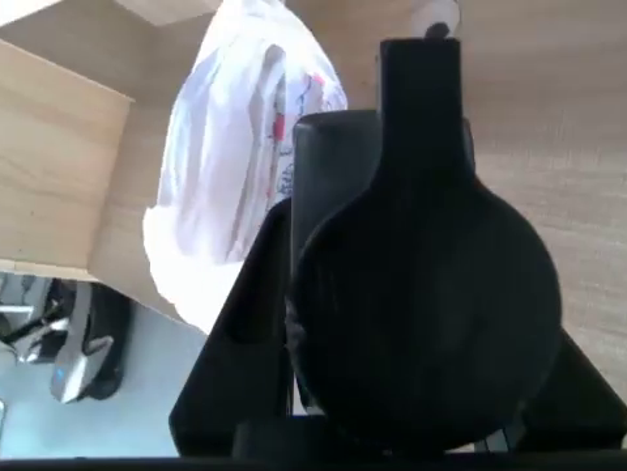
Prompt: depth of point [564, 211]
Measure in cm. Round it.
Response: 33 cm

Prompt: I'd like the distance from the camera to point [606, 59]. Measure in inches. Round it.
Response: 13 in

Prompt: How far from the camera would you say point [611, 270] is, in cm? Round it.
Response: 31 cm

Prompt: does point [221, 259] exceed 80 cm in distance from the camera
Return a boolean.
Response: False

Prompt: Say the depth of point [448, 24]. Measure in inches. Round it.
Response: 17 in

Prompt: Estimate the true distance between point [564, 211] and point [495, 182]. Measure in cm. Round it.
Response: 6 cm

